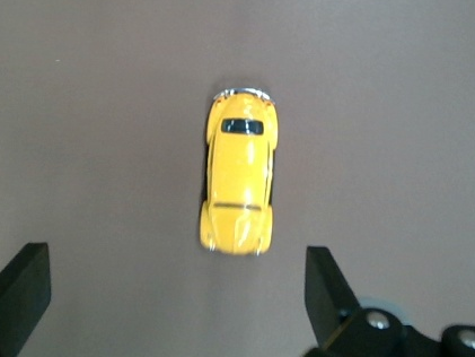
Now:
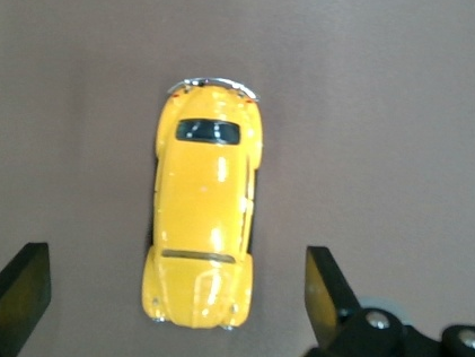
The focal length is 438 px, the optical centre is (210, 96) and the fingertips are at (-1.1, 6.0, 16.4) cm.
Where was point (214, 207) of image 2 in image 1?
[246, 176]
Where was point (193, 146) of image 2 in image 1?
[232, 136]
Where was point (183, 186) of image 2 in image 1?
[226, 163]
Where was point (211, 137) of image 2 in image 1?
[243, 130]
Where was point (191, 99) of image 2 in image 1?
[229, 104]
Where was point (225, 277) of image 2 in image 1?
[254, 220]
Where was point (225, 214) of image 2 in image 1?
[253, 181]
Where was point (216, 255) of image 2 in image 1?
[248, 205]
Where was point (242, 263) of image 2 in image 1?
[265, 211]
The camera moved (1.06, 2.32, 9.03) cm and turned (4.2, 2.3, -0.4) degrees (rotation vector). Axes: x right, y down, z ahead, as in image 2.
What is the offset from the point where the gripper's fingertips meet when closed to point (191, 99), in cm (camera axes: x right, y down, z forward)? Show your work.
In image 1: (229, 104)
Lens distortion: small
Without the rotation = (229, 104) rotated by (-4.2, -2.3, 0.4) degrees = (211, 136)
Parallax in y = 136 - 99 = 37 px
Pixels from centre = 136 - 96 = 40 px
Depth = (focal length · move down - pixels from centre · move ahead) / parallax = (438 · 2.32 - 40 · 9.03) / 37 = (1016.16 - 361.2) / 37 = 654.96 / 37 = 17.7 cm
Right of the camera = (x - centre x) · depth / focal length = (191 - 210) · 17.7 / 438 = -0.8 cm
Down from the camera = (y - centre y) · depth / focal length = (99 - 96) · 17.7 / 438 = 0.1 cm
From the fingertips = (right, down, depth) - fingertips = (-0.8, 0.1, 17.7) - (-1.1, 6.0, 16.4) = (0.3, -5.9, 1.3) cm
Is that point where the fingertips would close? no
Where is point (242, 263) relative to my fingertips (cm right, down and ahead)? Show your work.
In image 1: (265, 211)
Lens distortion: small, but the point shifts too little to triangulate reliably
Depth by eye ≈ 17.6 cm
Right of the camera = (x - centre x) · depth / focal length = (242 - 210) · 17.6 / 438 = 1.3 cm
Down from the camera = (y - centre y) · depth / focal length = (263 - 96) · 17.6 / 438 = 6.7 cm
From the fingertips = (right, down, depth) - fingertips = (1.3, 6.7, 17.6) - (-1.1, 6.0, 16.4) = (2.4, 0.7, 1.2) cm
Is that point where the fingertips would close? maybe
